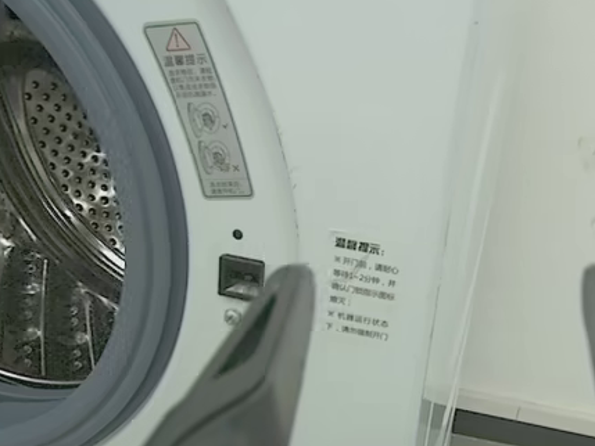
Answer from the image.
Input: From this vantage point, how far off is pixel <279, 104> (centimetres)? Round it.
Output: I'd say 30cm.
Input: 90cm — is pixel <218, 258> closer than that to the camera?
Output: yep
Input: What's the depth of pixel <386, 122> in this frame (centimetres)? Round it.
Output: Its depth is about 28cm.
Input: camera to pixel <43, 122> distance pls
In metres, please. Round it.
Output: About 0.85m from the camera.
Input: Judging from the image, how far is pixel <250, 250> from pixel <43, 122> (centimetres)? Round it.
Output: Roughly 58cm in a straight line.
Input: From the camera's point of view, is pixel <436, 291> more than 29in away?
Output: nope
